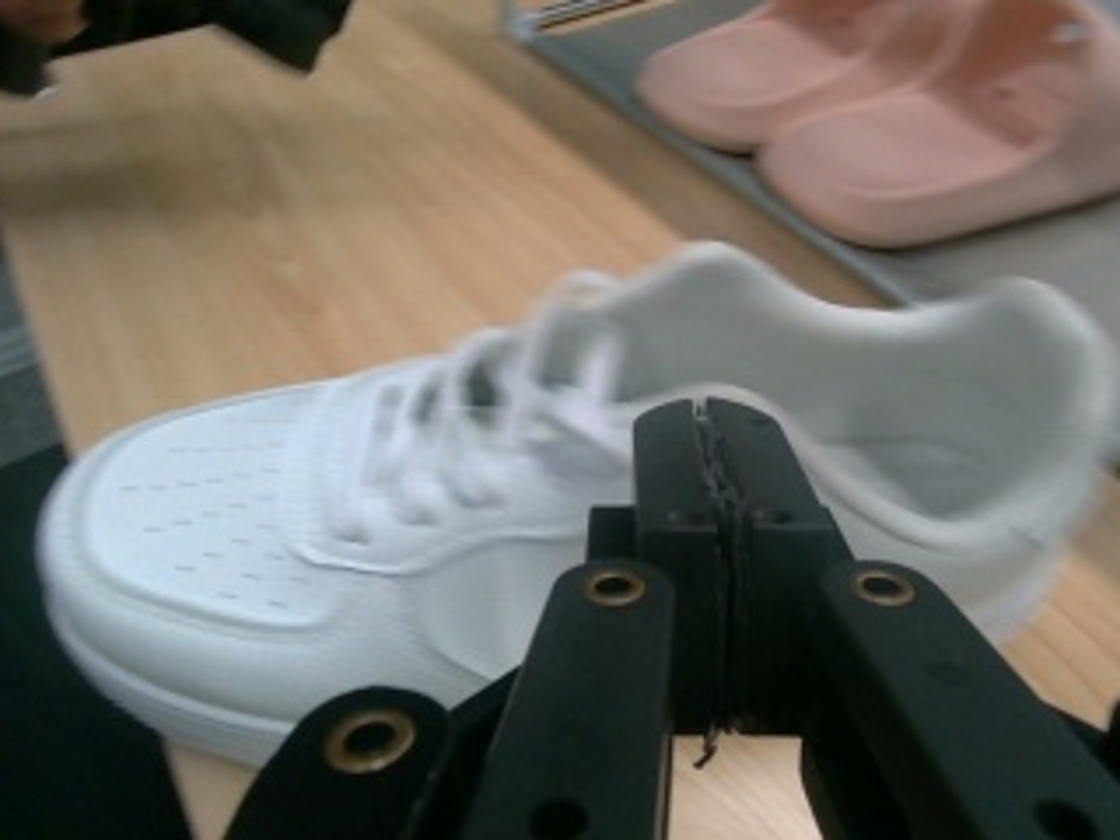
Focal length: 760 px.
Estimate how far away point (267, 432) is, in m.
0.199
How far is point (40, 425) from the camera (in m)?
1.125
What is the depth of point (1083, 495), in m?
0.178
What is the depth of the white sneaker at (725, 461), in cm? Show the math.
Physical size ≈ 25.4 cm
Opposite edges: (44, 577), (1117, 395)
Size in the image = √((1117 - 44)² + (577 - 395)²) = 1088 px
Distance from the camera = focal length × physical size / size in the image = 760 × 25.4 / 1088 = 17.7 cm
